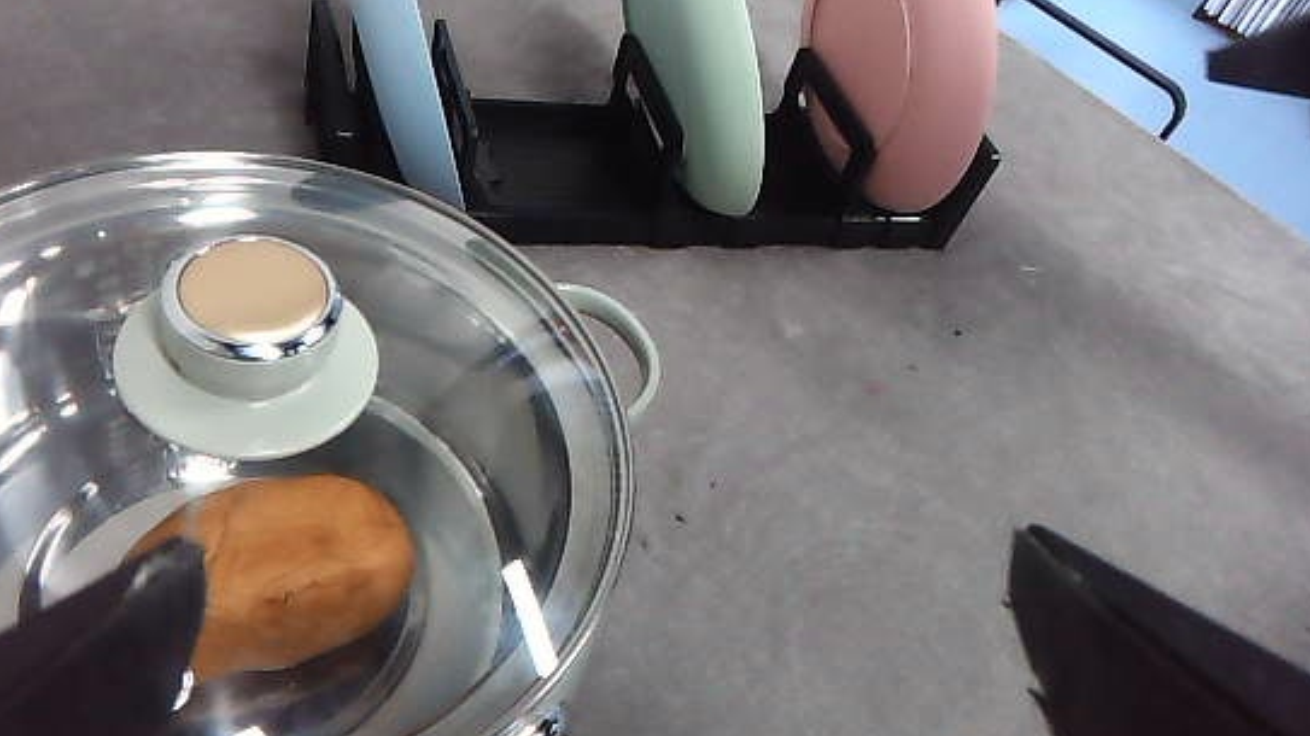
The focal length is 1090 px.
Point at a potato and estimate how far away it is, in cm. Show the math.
Location: (310, 553)
Endpoints: (244, 484), (319, 651)
Span in pixels = sqrt((319 - 244)^2 + (651 - 484)^2) = 183 px
True span ≈ 6.0 cm
Distance = focal length * true span / span in pixels = 1090 * 6.0 / 183 = 35.7 cm
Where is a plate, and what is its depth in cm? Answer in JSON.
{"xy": [683, 3], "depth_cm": 55.0}
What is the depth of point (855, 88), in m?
0.677
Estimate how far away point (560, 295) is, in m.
0.408
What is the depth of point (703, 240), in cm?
67.3
